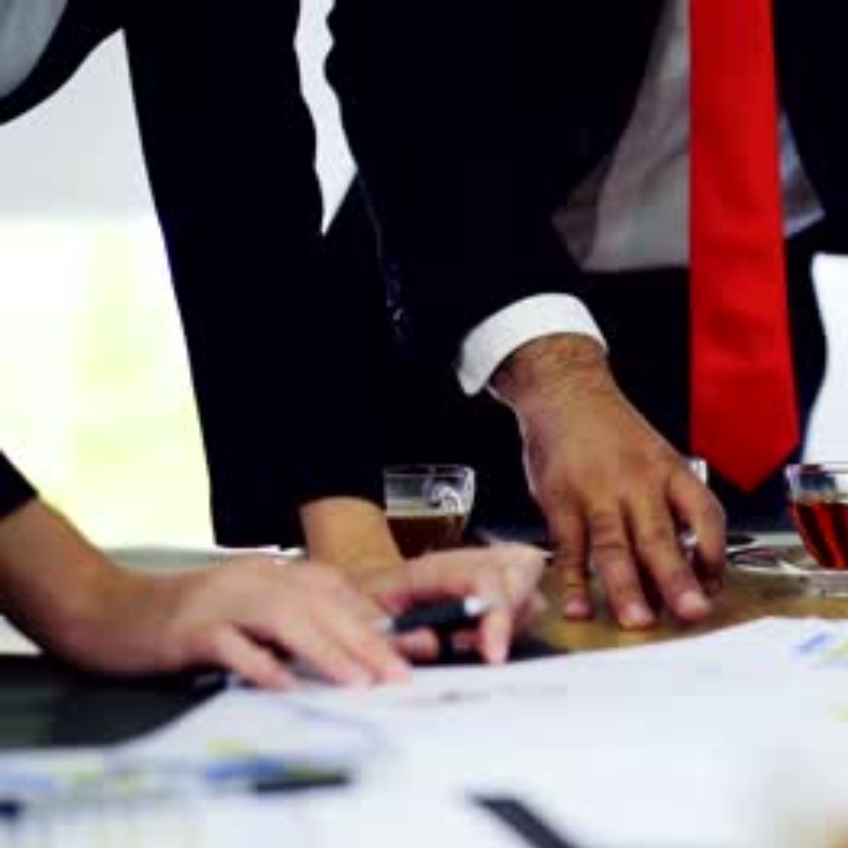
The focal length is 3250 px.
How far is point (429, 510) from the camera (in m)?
1.935
